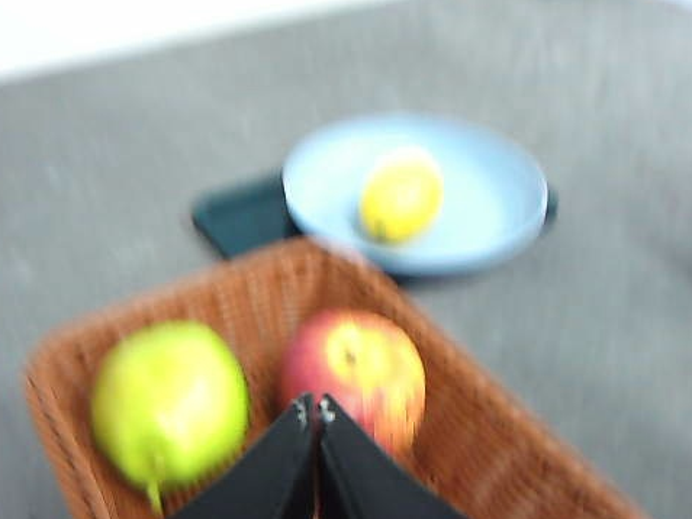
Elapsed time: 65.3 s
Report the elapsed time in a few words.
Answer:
65.3 s
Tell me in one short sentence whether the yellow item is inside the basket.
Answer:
No, the yellow item is on the blue dish.
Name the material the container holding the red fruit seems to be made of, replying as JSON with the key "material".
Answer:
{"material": "wicker"}
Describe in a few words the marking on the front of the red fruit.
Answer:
a yellowish patch
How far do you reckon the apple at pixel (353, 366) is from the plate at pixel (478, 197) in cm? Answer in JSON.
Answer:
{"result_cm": 28.4}
